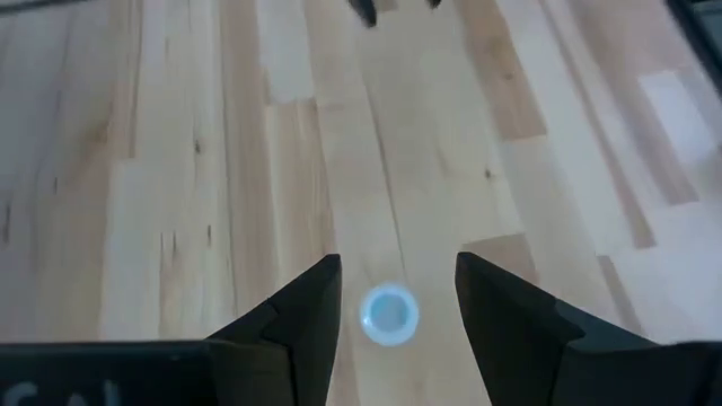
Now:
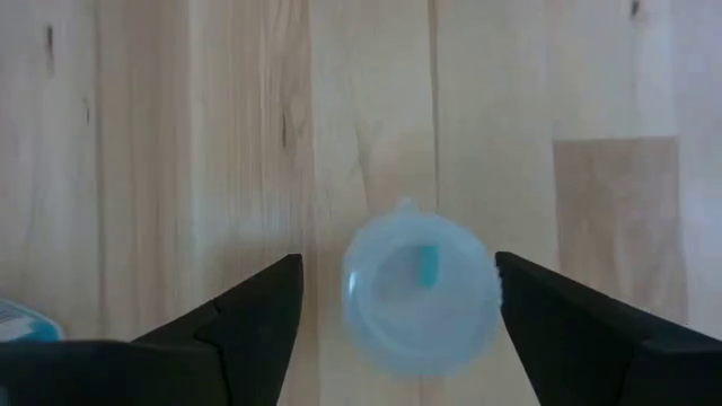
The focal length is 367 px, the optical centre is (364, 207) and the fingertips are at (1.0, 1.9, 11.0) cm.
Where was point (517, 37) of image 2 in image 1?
[434, 196]
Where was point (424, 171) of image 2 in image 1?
[397, 271]
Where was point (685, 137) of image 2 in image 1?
[529, 232]
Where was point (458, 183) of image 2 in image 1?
[416, 273]
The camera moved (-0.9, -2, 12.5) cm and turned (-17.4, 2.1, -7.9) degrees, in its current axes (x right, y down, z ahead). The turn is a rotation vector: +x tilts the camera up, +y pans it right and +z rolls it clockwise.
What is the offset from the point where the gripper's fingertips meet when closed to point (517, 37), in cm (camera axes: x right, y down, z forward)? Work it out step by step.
Match in image 1: (434, 196)
Lens distortion: small
With the camera's turn undone = (434, 196) rotated by (17.4, -2.1, 7.9) degrees = (432, 90)
Disparity in x = 432 - 517 = -85 px
Pixels from centre = 432 - 364 = 68 px
Depth = (focal length * move right - pixels from centre * move ahead) / disparity = (367 * (-0.9) - 68 * 12.5) / (-85) = (-330.3 - 850) / (-85) = -1180.3 / (-85) = 13.9 cm
Right of the camera = (x - centre x) * depth / focal length = (517 - 364) * 13.9 / 367 = 5.8 cm
Down from the camera = (y - centre y) * depth / focal length = (37 - 207) * 13.9 / 367 = -6.4 cm
Offset = (right, down, depth) - fingertips = (5.8, -6.4, 13.9) - (1.0, 1.9, 11.0) = (4.8, -8.3, 2.9) cm
Between the fingers? no
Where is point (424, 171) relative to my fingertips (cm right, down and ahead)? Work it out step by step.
Match in image 1: (397, 271)
Lens distortion: small
With the camera's turn undone = (397, 271) rotated by (17.4, -2.1, 7.9) degrees = (382, 162)
Disparity in x = 382 - 424 = -42 px
Pixels from centre = 382 - 364 = 18 px
Depth = (focal length * move right - pixels from centre * move ahead) / disparity = (367 * (-0.9) - 18 * 12.5) / (-42) = (-330.3 - 225) / (-42) = -555.3 / (-42) = 13.2 cm
Right of the camera = (x - centre x) * depth / focal length = (424 - 364) * 13.2 / 367 = 2.2 cm
Down from the camera = (y - centre y) * depth / focal length = (171 - 207) * 13.2 / 367 = -1.3 cm
Offset = (right, down, depth) - fingertips = (2.2, -1.3, 13.2) - (1.0, 1.9, 11.0) = (1.2, -3.2, 2.2) cm
Between the fingers? no
